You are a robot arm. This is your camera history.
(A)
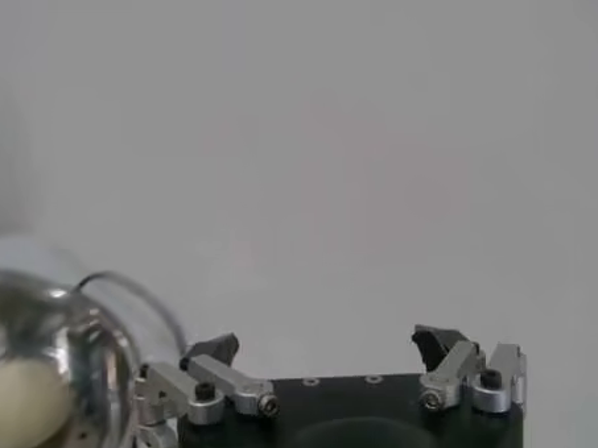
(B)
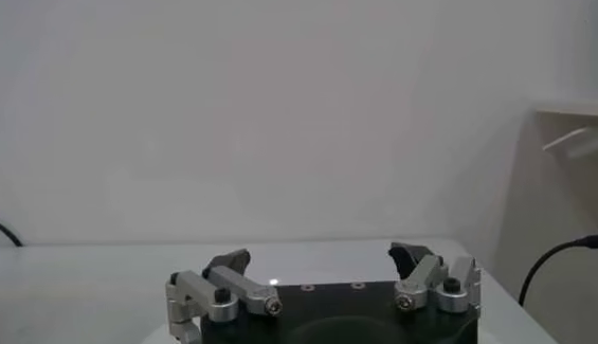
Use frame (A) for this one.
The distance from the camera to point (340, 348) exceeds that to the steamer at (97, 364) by 0.143 m.
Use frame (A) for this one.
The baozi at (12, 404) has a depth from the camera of 0.308 m.
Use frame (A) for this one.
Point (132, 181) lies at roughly 0.666 m from the camera.
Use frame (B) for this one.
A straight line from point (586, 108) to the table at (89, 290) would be 0.659 m long.
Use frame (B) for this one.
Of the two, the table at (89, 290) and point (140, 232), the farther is point (140, 232).
